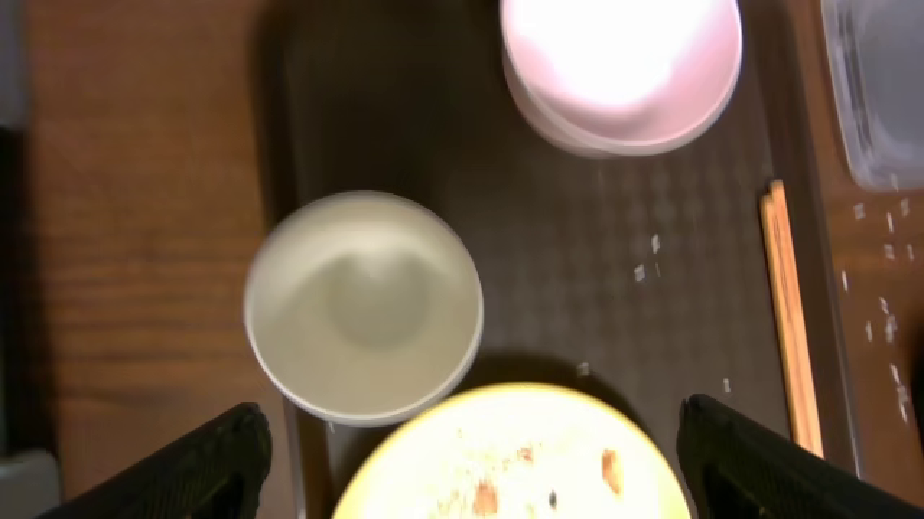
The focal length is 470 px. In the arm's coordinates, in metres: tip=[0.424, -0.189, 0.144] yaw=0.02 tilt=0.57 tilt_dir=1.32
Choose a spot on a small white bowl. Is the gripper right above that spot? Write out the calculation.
Small white bowl: at (364, 304)
Spot straight below the gripper: (416, 354)
Offset right in the image: about -0.025 m
Offset up in the image: about 0.023 m
Image right, in the arm's axes = (cos(yaw), sin(yaw)) = (cos(0.02), sin(0.02)) = (1.000, 0.020)
Image up, in the arm's axes = (-sin(yaw), cos(yaw)) = (-0.020, 1.000)
Move = offset right * image right + offset up * image up = -0.025 * (1.000, 0.020) + 0.023 * (-0.020, 1.000) = (-0.025, 0.022) m
Target = tip + move = (0.424, -0.189) + (-0.025, 0.022) = (0.399, -0.167) m
Length of the move = sqrt((-0.025)^2 + 0.022^2) = 0.033 m
Lined up (within 0.02 m)? 0.033 >= 0.02, so no
